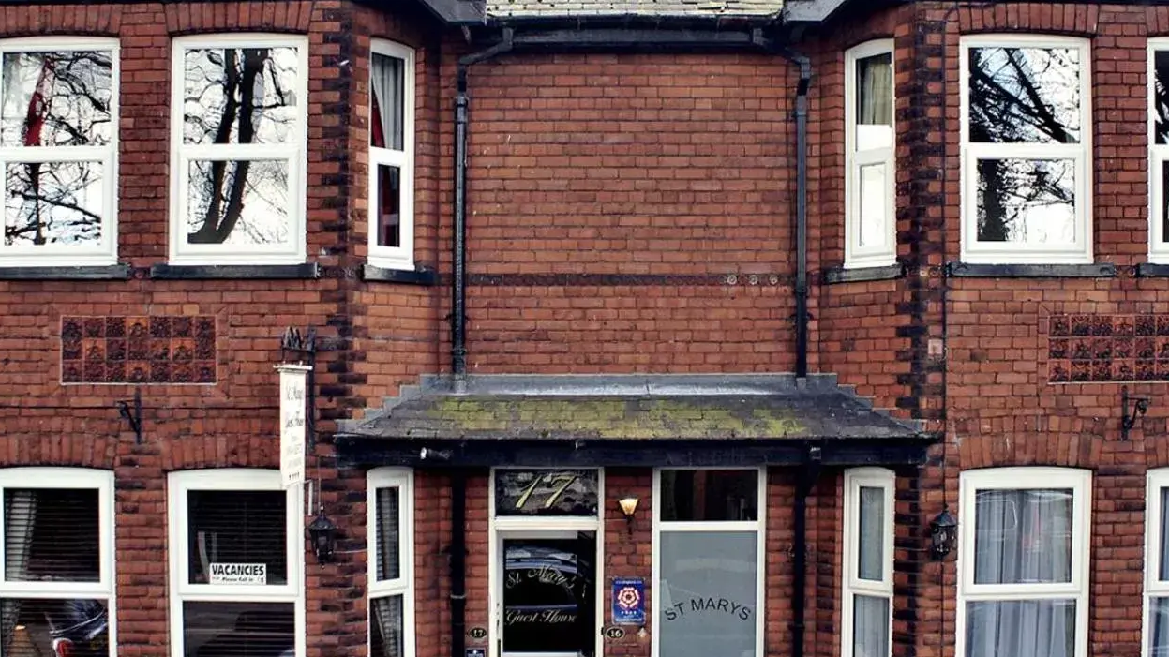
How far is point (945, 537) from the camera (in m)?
8.672
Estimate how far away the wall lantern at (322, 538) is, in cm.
860.9
